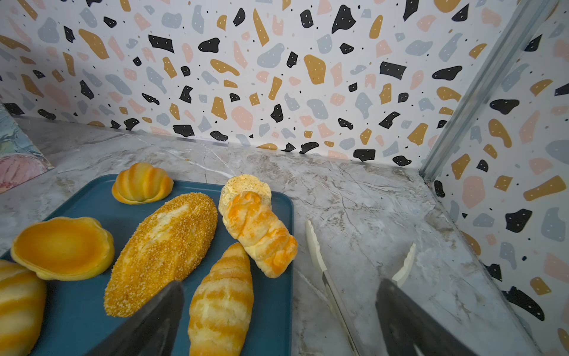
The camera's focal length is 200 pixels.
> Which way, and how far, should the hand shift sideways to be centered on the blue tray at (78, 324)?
0.22 m left
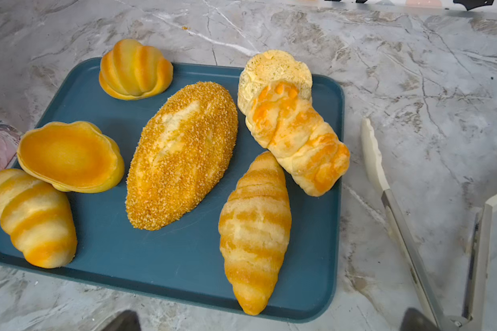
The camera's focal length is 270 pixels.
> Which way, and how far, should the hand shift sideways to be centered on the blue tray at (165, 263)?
0.10 m left
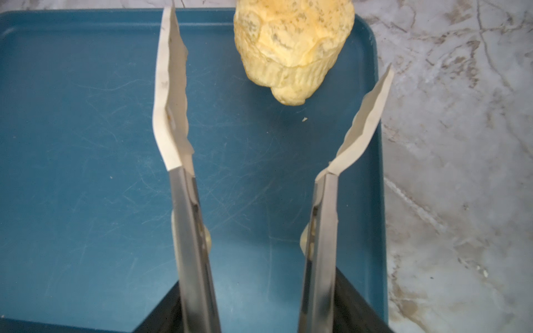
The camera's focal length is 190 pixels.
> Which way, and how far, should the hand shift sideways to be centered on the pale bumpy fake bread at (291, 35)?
0.02 m right
